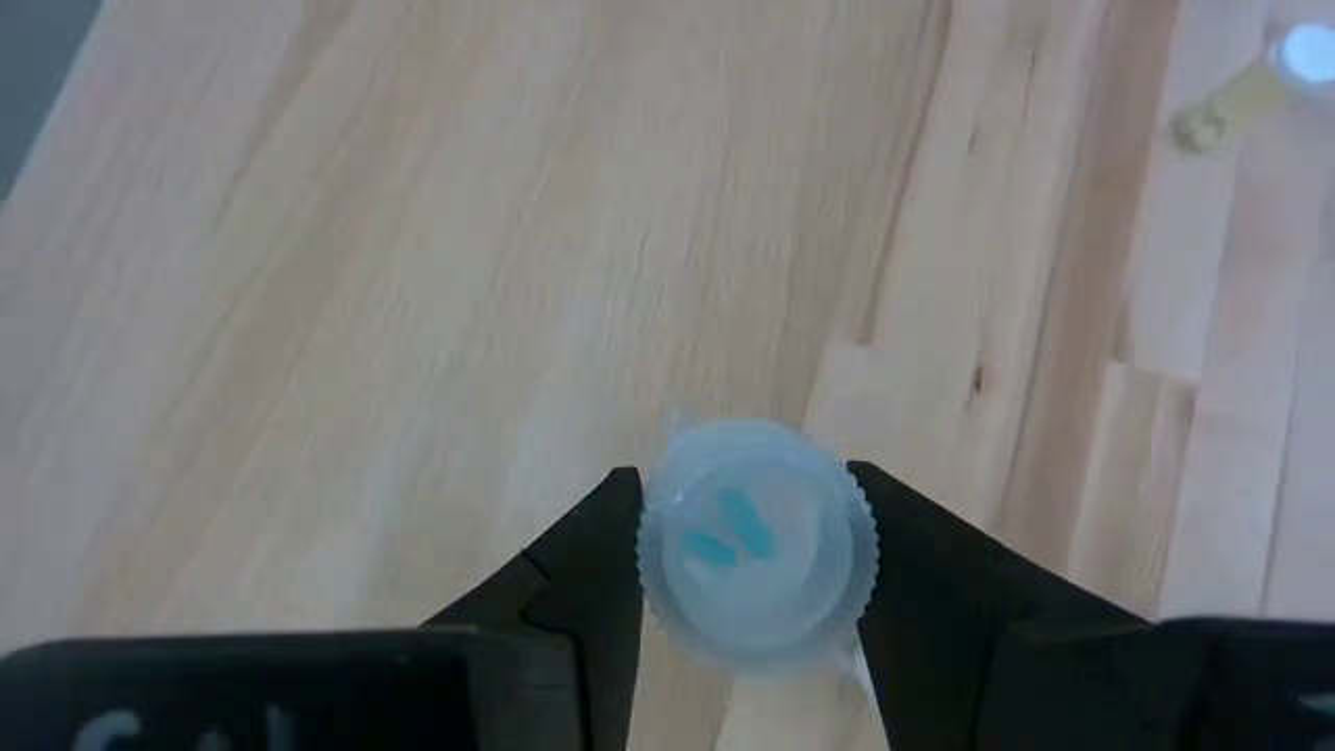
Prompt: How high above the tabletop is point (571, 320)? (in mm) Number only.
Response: 0

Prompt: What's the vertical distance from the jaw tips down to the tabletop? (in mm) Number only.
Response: 45

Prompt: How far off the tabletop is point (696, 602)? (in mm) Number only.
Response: 56

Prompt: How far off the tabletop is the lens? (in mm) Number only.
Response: 156

